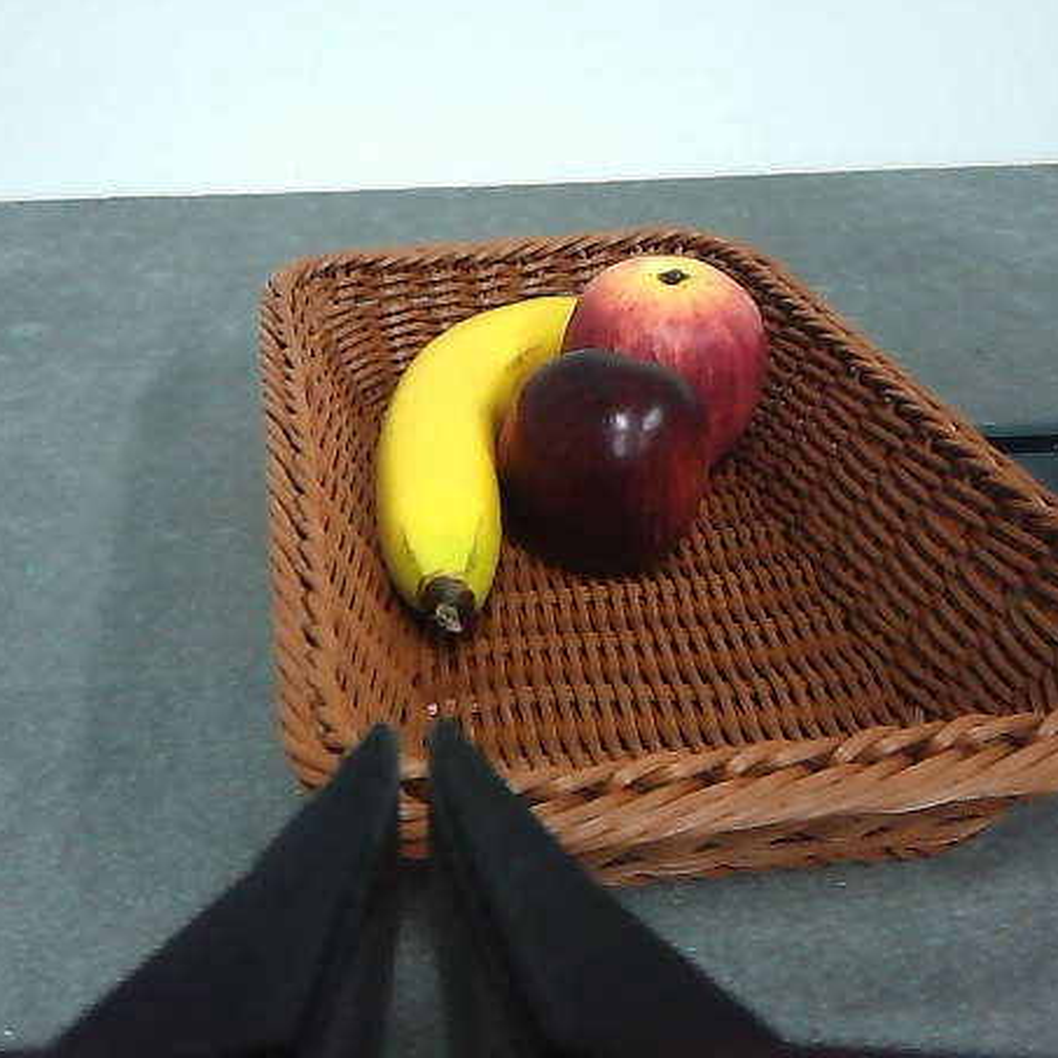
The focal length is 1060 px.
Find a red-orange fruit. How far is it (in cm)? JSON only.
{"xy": [678, 330], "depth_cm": 33.6}
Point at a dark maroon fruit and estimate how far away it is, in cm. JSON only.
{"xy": [606, 458], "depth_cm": 29.6}
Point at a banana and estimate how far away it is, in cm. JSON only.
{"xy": [444, 463], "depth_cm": 30.9}
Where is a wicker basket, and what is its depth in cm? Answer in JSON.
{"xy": [865, 615], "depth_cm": 30.1}
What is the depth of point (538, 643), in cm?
30.0
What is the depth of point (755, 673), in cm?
29.0
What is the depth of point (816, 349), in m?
0.35
